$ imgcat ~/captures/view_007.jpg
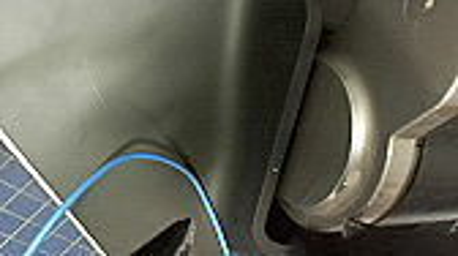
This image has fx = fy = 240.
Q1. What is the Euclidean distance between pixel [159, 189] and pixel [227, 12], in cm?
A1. 13.4 cm.

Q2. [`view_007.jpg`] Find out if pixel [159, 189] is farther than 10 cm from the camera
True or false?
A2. True.

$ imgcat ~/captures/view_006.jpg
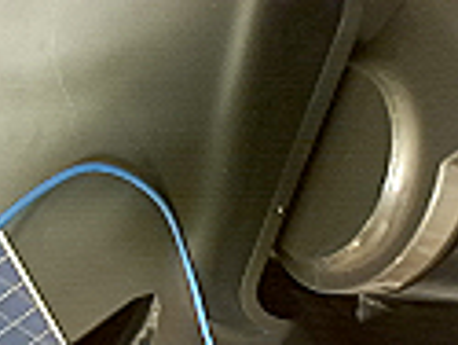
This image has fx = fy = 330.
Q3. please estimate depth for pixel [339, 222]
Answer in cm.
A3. 14.8 cm.

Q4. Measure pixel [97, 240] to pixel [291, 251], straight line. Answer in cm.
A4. 10.6 cm.

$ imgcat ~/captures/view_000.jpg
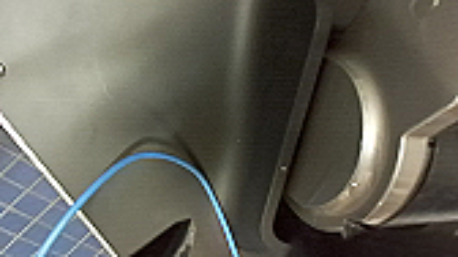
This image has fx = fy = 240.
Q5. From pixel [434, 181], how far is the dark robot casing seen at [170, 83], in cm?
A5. 15.8 cm.

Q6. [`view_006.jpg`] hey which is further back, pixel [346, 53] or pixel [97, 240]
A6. Pixel [97, 240].

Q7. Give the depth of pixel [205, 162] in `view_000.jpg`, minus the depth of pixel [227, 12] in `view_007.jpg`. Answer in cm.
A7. 2.6 cm.

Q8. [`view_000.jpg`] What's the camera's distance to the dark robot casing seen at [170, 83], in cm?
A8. 16.5 cm.

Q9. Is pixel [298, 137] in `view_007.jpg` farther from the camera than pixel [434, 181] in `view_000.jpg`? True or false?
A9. True.

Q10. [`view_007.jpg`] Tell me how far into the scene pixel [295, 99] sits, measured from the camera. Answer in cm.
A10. 15.1 cm.

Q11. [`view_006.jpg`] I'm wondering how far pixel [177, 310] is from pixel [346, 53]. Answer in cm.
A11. 17.1 cm.

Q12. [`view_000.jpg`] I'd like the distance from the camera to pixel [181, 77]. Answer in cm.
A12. 16.6 cm.

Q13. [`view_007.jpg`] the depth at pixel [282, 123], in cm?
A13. 15.6 cm.

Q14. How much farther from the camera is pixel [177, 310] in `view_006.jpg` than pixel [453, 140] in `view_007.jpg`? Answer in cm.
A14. 8.5 cm.

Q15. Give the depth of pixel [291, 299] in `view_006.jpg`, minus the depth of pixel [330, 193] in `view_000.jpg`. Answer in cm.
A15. 7.9 cm.

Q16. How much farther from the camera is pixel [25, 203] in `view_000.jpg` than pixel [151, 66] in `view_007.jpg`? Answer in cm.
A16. 32.4 cm.

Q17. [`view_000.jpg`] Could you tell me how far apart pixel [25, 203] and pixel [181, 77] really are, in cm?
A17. 51.7 cm.

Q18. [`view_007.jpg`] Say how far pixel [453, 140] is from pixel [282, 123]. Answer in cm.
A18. 8.5 cm.

